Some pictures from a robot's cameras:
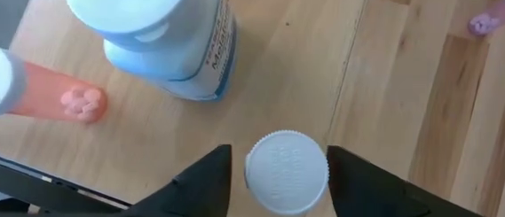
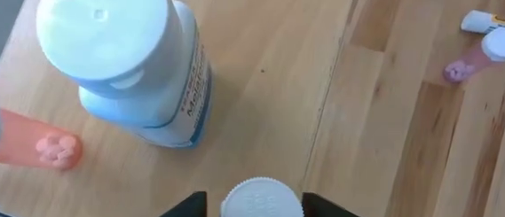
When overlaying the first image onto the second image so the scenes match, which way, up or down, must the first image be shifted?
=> down
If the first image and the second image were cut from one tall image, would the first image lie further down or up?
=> down
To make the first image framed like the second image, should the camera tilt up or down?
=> up
